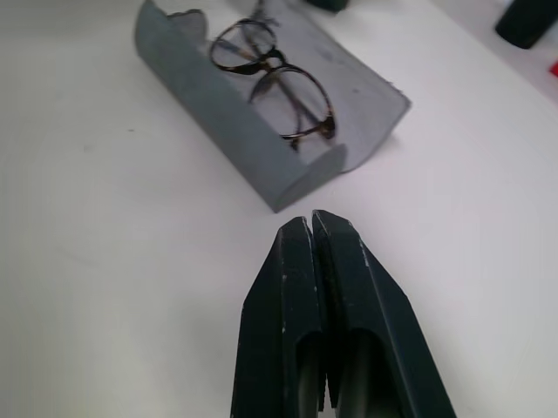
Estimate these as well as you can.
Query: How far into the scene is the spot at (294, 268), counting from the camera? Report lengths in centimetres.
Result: About 6.9 centimetres.
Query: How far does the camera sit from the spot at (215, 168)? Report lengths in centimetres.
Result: About 19.5 centimetres.
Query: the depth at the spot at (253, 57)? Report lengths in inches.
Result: About 9.7 inches.
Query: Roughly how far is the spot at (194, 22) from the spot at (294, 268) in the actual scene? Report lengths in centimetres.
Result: About 22.2 centimetres.
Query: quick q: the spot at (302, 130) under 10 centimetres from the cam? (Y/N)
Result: N.
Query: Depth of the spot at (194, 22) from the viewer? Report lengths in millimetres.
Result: About 232 millimetres.
